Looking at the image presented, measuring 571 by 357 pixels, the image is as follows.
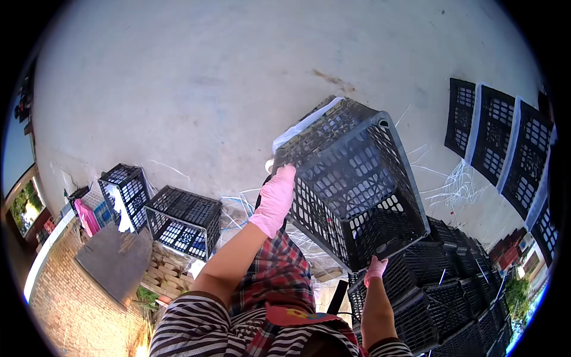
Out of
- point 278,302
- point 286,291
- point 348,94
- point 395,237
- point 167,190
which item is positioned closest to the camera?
point 278,302

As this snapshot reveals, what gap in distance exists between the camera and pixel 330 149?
0.641 m

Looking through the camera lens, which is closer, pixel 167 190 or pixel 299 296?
pixel 299 296

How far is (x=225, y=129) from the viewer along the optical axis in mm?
971

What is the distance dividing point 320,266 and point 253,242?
131.4 centimetres

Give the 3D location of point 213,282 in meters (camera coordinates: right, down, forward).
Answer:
(-0.125, 0.171, 0.275)

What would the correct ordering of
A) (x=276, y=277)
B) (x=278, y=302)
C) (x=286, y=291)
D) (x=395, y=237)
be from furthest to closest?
(x=395, y=237)
(x=276, y=277)
(x=286, y=291)
(x=278, y=302)

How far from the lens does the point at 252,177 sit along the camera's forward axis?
110.1 centimetres

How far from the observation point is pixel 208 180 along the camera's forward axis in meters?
1.169

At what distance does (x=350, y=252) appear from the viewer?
2.245ft

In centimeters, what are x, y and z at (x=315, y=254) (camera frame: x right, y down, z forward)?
(26.8, 57.9, 143.9)

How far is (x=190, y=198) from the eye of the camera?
115.9 cm

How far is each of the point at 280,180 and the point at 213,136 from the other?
0.795 meters

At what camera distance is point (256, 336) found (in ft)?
0.539

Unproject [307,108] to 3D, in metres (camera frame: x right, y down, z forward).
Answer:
(0.120, -0.388, 0.861)

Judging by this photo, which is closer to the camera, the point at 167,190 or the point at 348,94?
the point at 348,94

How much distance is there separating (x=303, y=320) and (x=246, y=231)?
0.669ft

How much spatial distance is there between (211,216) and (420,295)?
1.262 m

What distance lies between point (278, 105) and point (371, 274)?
851mm

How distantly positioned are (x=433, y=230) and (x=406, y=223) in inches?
29.20

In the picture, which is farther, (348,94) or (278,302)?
(348,94)

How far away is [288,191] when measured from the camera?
1.258 feet

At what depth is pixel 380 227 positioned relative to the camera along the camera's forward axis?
25.75 inches
